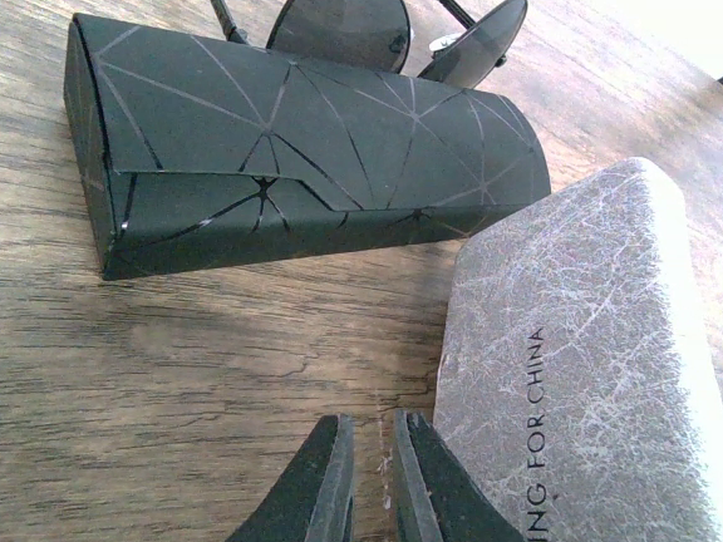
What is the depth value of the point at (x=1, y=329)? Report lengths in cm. 10.5
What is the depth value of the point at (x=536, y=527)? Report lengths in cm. 9.3
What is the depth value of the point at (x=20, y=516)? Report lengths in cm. 9.5
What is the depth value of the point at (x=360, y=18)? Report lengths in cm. 15.1
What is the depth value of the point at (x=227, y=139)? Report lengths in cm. 11.2
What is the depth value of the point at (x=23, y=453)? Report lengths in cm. 9.8
